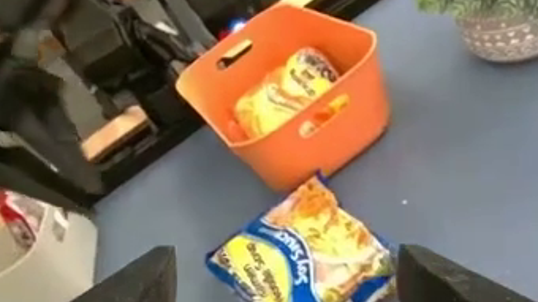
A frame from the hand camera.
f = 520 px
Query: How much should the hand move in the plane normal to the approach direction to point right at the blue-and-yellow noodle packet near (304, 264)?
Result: Right by 2.4 cm, down by 10.9 cm.
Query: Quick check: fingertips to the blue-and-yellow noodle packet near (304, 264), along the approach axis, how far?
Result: Approximately 19.7 cm.
